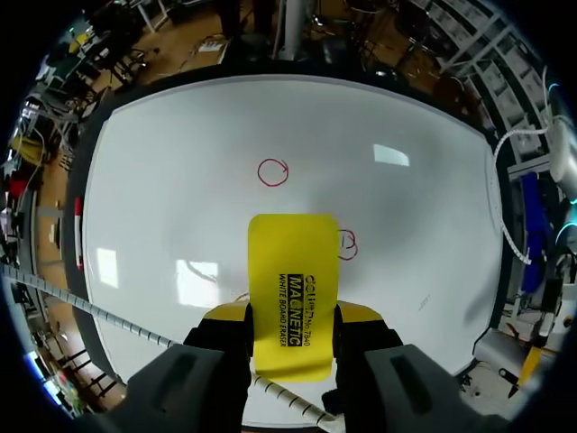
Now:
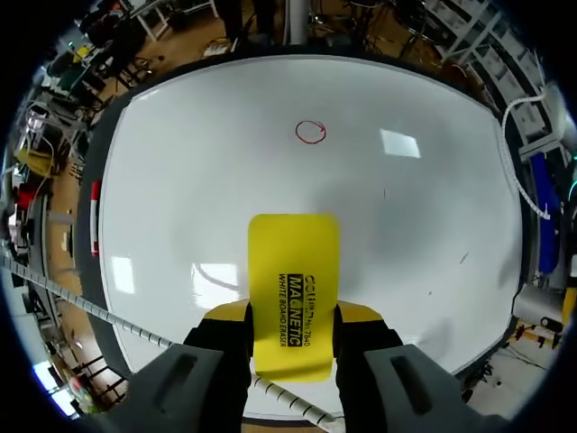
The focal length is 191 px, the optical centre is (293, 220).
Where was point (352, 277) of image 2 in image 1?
hidden
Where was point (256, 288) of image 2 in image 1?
moved
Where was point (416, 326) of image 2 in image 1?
hidden
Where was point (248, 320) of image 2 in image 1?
on the gripper
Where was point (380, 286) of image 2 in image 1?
hidden
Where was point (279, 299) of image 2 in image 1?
moved
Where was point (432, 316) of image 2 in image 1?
hidden
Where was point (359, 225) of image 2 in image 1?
hidden
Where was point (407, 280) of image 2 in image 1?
hidden
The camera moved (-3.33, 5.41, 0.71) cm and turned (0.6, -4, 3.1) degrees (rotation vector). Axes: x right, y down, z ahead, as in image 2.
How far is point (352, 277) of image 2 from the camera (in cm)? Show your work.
Same point in image 1: hidden, so can't triangulate
Depth by eye ≈ 19.3 cm
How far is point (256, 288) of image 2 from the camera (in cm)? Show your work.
Same point in image 1: it moved, so can't triangulate
Depth by eye ≈ 8.9 cm
